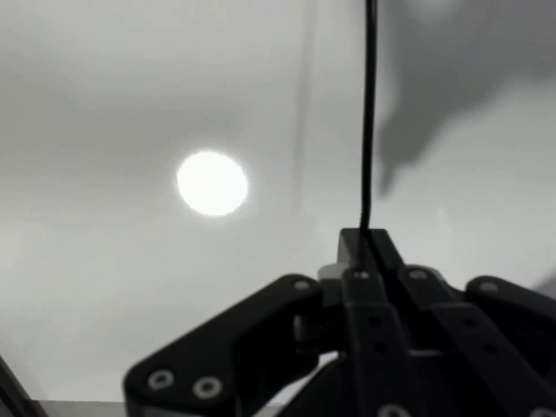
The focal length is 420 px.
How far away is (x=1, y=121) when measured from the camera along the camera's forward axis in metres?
0.21

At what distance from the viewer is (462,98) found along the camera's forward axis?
0.577 ft

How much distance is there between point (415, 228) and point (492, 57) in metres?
0.09

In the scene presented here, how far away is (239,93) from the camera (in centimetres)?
18.6

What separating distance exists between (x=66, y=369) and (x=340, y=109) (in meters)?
0.28

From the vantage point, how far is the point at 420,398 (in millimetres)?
72

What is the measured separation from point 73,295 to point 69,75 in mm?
148

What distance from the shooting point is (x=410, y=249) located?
225 millimetres

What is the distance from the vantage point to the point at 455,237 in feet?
0.71

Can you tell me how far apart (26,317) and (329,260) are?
0.692ft

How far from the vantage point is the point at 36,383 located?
1.113 feet

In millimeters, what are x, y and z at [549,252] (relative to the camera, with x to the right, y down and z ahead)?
(141, 23, 215)

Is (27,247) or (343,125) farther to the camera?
(27,247)

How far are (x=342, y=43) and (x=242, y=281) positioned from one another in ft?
0.48

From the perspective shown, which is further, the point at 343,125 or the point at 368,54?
the point at 343,125

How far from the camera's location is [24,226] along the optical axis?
0.803 ft

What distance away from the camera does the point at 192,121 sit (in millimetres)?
196

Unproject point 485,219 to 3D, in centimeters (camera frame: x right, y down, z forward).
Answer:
(10.3, 0.6, 20.8)

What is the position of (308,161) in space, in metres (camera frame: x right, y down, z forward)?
(0.015, -0.022, 0.201)

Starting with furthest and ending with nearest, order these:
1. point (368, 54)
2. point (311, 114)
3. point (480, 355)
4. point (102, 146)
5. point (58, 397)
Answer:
point (58, 397) → point (102, 146) → point (311, 114) → point (368, 54) → point (480, 355)

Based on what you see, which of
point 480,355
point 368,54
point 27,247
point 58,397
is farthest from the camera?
point 58,397

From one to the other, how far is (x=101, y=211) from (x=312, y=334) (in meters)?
0.16
